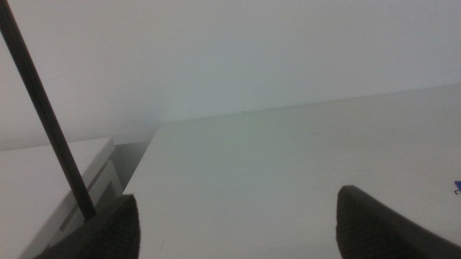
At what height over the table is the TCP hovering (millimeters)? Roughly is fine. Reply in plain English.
The drop is 167 mm.
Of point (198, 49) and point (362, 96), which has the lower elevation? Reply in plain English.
Point (362, 96) is lower.
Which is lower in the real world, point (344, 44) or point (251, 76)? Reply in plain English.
It's point (251, 76).
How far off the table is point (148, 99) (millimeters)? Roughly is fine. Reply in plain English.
Its height is 57 mm.
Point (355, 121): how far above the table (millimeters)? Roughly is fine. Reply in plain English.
Its height is 0 mm.
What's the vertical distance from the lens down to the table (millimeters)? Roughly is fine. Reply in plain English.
It's 243 mm up.
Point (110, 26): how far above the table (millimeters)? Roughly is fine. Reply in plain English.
Its height is 201 mm.
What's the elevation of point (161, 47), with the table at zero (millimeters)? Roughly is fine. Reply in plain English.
Its height is 151 mm.
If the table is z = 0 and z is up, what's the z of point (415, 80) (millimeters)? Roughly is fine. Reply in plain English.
Its height is 19 mm.
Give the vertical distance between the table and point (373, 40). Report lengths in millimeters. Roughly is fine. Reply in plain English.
Its height is 103 mm.
